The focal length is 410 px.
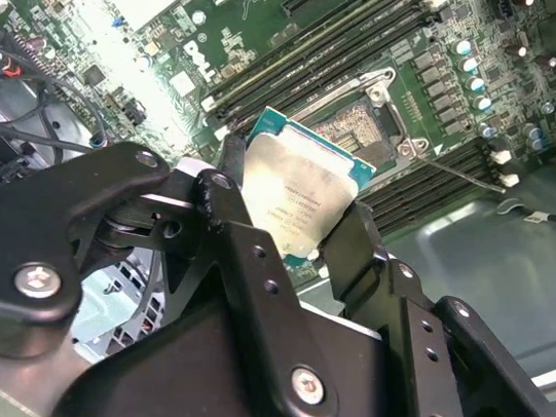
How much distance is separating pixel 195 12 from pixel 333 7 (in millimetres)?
84

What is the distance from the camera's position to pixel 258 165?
5.48 inches

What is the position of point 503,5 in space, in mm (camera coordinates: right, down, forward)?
(133, -120, 243)

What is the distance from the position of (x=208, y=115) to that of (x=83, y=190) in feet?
0.619

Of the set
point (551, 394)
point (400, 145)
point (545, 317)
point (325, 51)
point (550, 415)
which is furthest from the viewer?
point (400, 145)

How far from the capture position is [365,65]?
26.4 cm

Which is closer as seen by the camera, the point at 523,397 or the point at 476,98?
the point at 523,397

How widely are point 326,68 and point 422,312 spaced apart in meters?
0.199

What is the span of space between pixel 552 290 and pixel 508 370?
0.164 metres

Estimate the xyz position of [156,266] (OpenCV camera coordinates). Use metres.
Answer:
(-0.082, 0.039, 0.270)

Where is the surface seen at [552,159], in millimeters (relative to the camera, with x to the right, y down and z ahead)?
(198, -35, 298)

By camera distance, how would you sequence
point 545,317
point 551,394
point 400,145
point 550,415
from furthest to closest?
point 400,145
point 545,317
point 551,394
point 550,415

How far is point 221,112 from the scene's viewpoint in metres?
0.265

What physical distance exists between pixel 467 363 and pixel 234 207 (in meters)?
0.071

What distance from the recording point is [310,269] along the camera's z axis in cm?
34.3

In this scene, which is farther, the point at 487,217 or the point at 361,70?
the point at 487,217

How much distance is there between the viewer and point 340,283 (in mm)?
137

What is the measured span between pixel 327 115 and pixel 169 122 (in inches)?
4.29

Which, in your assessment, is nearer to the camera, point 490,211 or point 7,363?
point 7,363

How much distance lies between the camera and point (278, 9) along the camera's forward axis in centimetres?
24.7

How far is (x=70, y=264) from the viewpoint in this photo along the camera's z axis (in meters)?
0.065

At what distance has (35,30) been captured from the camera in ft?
0.811

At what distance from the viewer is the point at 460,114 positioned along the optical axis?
0.280 meters
